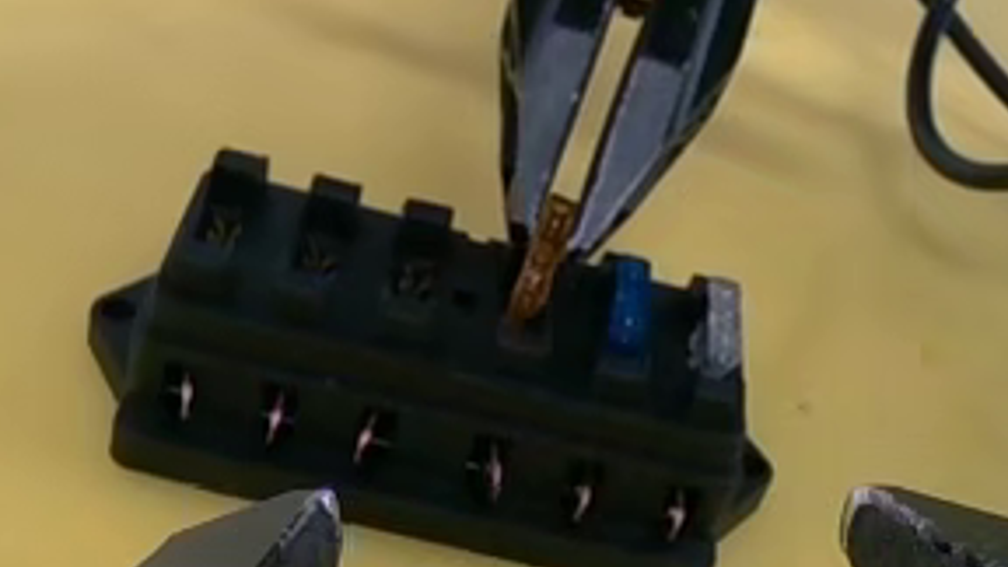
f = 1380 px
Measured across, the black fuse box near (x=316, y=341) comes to 4.7 centimetres.
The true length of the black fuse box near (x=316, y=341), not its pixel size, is 11.0 centimetres.
